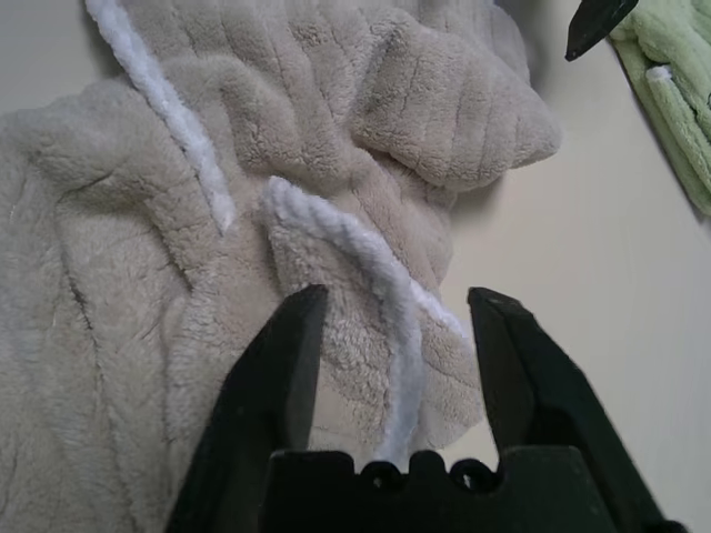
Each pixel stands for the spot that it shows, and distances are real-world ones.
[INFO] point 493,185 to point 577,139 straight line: 103 millimetres
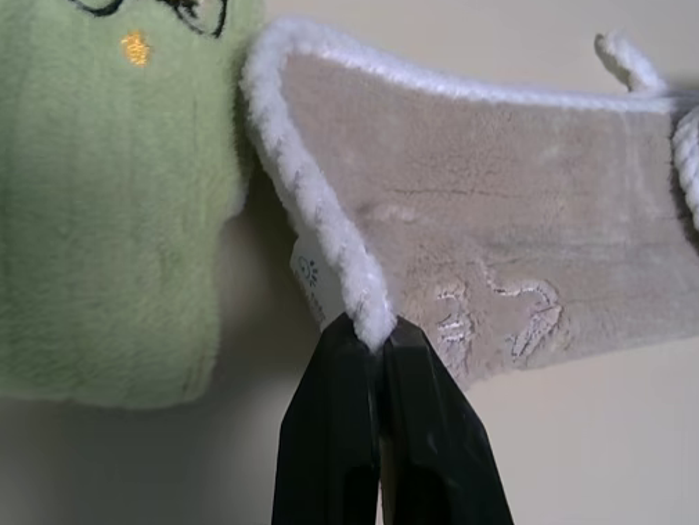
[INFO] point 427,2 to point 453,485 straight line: 220 millimetres
